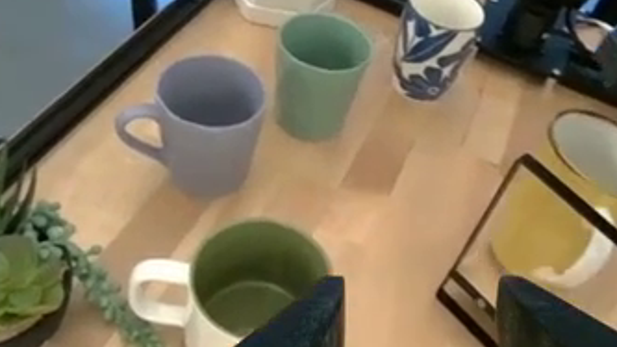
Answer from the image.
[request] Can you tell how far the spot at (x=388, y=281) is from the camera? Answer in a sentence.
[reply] The scene depth at the spot at (x=388, y=281) is 0.52 metres.
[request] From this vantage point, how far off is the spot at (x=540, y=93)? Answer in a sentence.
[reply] Relative to the camera, the spot at (x=540, y=93) sits at a depth of 0.73 metres.
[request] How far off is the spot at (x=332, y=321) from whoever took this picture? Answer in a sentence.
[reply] The spot at (x=332, y=321) sits 0.09 metres from the camera.
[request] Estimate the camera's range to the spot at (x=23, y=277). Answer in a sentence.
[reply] Looking through the camera, the spot at (x=23, y=277) is about 0.38 metres away.
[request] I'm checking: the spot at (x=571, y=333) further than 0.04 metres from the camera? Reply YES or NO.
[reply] YES
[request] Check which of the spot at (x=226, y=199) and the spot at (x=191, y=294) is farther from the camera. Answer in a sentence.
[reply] In terms of distance to the camera, between the spot at (x=226, y=199) and the spot at (x=191, y=294) the larger belongs to the spot at (x=226, y=199).
